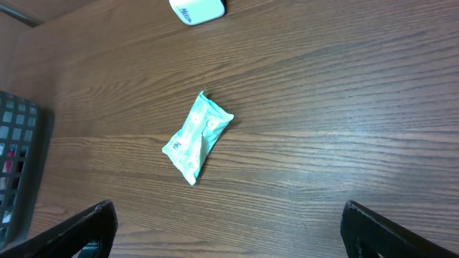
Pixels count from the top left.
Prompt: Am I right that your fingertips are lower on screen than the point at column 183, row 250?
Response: no

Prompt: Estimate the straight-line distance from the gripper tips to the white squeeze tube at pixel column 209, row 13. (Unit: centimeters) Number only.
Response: 39.7

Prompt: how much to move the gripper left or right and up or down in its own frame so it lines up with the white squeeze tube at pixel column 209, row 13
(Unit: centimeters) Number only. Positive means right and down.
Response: [-3.4, -8.6]

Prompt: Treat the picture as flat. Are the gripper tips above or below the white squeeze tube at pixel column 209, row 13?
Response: below

